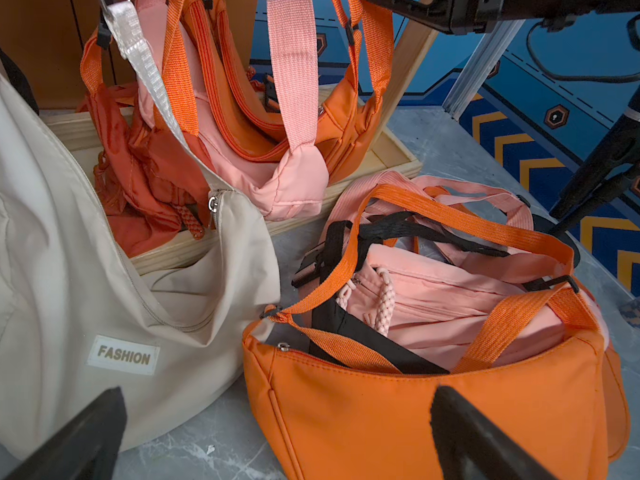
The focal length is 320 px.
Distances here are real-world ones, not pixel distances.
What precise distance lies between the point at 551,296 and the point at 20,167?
422 millimetres

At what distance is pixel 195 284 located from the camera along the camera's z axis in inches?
12.64

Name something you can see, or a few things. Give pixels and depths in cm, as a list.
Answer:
- loose orange bag (352, 413): 25.0 cm

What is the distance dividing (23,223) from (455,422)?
0.27 meters

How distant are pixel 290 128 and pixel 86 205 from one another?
0.564 feet

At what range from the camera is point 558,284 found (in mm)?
325

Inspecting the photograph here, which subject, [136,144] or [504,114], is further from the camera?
[504,114]

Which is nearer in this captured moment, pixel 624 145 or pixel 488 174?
pixel 624 145

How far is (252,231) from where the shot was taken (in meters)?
0.26

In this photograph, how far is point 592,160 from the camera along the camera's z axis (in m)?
0.52

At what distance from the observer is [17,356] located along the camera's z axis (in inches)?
8.01

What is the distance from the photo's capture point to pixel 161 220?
0.32 meters

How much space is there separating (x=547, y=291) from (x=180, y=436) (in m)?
0.35

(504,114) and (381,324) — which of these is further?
(504,114)

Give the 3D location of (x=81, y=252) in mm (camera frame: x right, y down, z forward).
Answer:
(-183, 9, 223)

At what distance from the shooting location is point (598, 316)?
0.35 meters

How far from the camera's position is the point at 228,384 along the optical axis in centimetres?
30.1

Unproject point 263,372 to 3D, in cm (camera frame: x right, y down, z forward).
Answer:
(-4.8, 10.1, 26.0)
